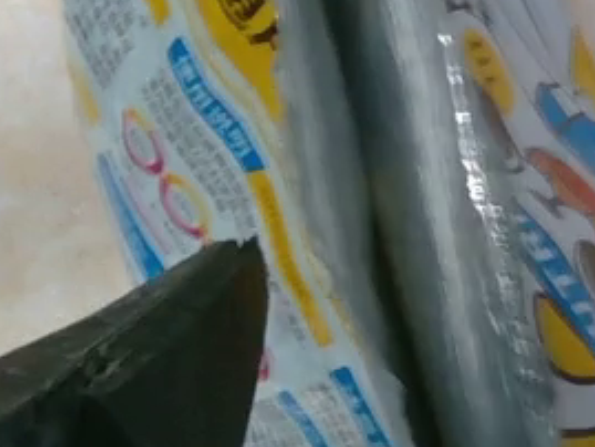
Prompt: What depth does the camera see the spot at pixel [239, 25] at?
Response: Close to 18.6 centimetres.

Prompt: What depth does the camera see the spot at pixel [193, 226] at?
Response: Close to 24.3 centimetres.

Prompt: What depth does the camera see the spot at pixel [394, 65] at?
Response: Close to 16.0 centimetres.

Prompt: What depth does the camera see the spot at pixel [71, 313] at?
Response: Close to 40.9 centimetres.

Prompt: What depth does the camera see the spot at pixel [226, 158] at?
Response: Close to 21.4 centimetres.

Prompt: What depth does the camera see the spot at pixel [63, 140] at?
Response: Close to 41.8 centimetres.

